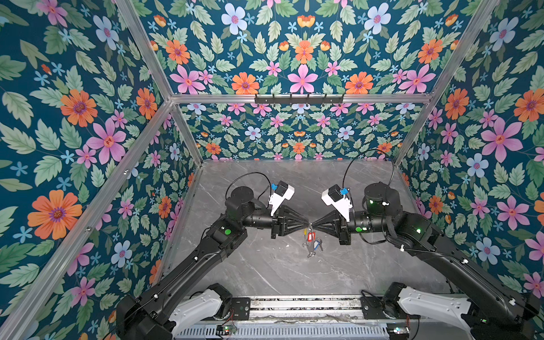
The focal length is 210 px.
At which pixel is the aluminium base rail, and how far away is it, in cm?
(334, 309), 76.3 cm
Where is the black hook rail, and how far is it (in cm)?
(290, 101), 93.5 cm
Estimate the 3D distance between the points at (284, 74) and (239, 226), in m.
0.67
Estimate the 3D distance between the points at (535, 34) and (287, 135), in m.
0.90
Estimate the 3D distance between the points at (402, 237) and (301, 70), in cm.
73.9
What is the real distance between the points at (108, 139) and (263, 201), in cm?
54.1
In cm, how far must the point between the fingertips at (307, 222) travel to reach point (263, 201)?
14.0
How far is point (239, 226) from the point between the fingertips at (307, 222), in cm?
18.8
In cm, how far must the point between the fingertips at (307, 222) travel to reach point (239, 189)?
21.3
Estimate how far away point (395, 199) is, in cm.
44.6
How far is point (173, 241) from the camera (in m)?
0.97
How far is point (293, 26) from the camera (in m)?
0.74
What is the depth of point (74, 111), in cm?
55.0
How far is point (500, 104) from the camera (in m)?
0.67
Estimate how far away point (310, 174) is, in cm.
118.4
